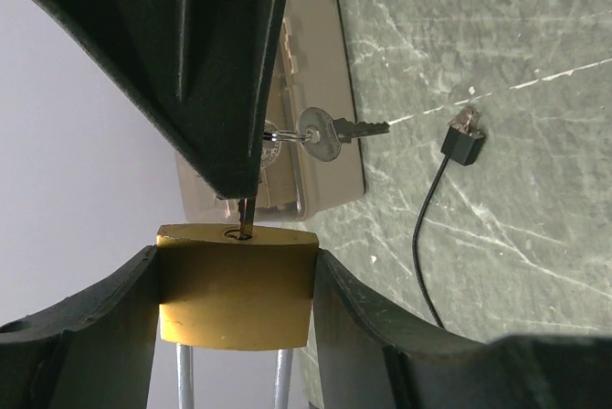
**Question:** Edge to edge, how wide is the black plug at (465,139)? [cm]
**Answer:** 3.4 cm

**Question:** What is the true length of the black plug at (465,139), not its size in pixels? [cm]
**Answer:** 5.1 cm

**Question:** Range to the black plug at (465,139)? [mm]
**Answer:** 383 mm

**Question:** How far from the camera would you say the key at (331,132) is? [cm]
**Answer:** 13.6 cm

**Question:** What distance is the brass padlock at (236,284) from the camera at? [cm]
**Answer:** 13.8 cm

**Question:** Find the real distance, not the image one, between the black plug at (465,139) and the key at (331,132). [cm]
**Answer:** 30.7 cm

